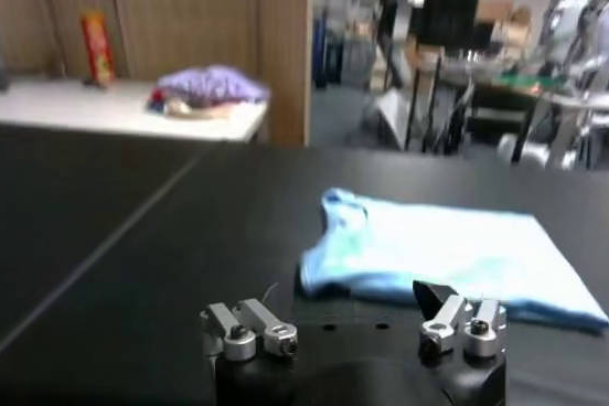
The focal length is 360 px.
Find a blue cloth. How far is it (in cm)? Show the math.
Position in the image: (485, 253)
Endpoints: (320, 241), (575, 273)
Size in the image = √((575 − 320)² + (273 − 241)²) = 257 px
True size ≈ 28.4 cm
Distance from the camera = focal length × true size / size in the image = 360 × 28.4 / 257 = 39.8 cm
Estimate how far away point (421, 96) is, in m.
3.594
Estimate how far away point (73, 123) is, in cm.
78.0
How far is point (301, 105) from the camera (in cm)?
113.4
